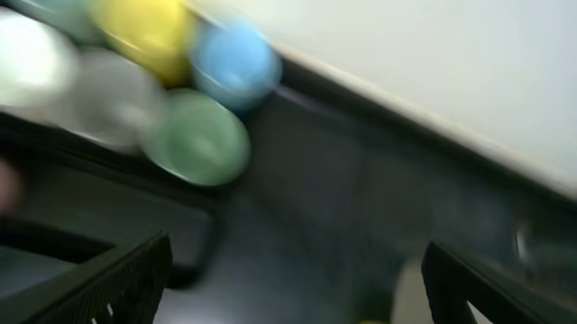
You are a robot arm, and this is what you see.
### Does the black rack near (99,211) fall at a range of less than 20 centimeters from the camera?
No.

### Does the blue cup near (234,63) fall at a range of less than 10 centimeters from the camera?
No.

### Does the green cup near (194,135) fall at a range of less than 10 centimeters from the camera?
No.

